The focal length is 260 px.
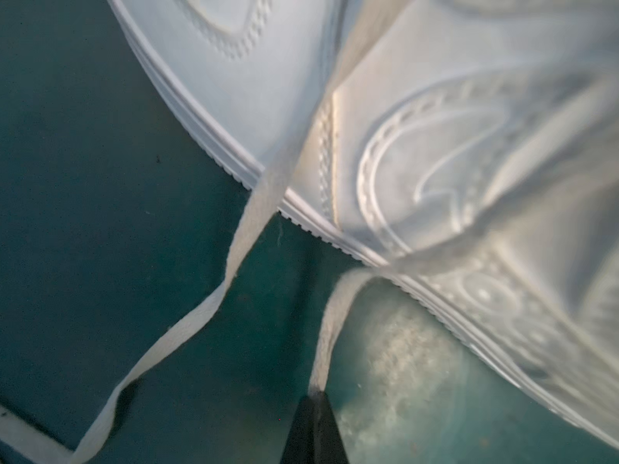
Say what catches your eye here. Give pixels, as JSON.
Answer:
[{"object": "loose lace", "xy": [187, 329]}]

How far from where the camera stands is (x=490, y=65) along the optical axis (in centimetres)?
4.3

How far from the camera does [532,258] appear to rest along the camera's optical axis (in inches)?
1.74

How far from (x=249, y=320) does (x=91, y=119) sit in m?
0.103

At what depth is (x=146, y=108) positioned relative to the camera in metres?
0.114

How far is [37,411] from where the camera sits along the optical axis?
0.108m

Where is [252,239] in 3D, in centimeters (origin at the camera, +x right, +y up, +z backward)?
(-2.4, -0.4, -10.8)

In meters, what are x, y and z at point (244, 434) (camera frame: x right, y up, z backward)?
(-0.028, -0.083, -0.107)

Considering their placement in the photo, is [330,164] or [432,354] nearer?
[330,164]

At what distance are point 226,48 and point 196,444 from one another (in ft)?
0.451

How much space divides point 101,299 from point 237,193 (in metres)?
0.072

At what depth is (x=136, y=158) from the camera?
11.3 centimetres

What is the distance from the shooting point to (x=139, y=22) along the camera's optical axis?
82 mm

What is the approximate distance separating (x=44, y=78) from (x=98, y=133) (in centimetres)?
3.0

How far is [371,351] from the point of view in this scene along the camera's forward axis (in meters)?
0.108

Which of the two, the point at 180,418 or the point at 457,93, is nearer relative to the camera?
the point at 457,93

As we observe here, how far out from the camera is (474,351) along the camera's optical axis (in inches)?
4.09

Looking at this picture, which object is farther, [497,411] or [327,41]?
[497,411]
